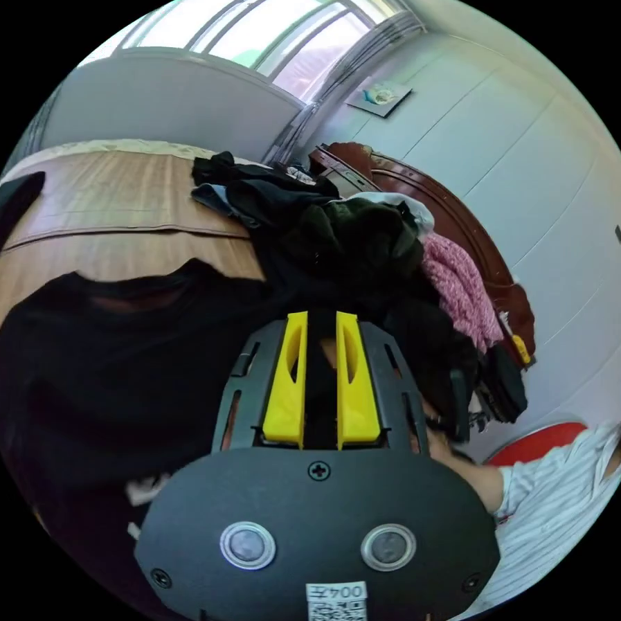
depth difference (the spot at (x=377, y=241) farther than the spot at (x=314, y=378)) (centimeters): 14
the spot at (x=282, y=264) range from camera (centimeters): 56
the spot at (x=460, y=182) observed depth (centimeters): 117
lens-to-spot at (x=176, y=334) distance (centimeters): 27
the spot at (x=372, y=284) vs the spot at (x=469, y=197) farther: spot at (x=469, y=197)
